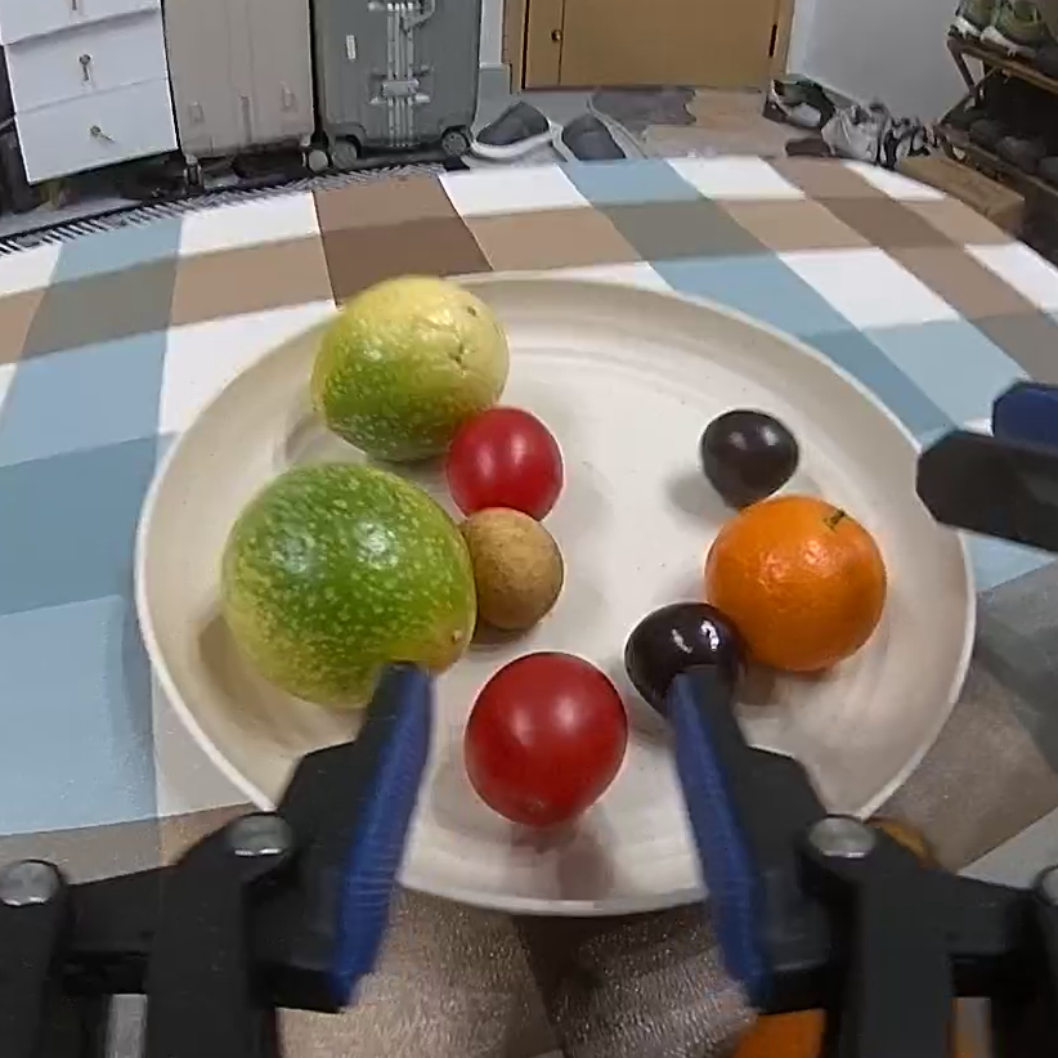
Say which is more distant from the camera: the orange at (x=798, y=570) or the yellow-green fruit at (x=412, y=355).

That's the yellow-green fruit.

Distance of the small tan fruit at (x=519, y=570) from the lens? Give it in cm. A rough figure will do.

Around 19cm.

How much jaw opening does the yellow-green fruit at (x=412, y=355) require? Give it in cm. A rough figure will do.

Best guess: 6cm.

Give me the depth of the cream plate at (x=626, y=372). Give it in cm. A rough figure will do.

28cm or so.

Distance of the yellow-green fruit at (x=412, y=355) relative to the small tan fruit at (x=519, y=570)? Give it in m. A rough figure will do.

Straight line: 0.07m.

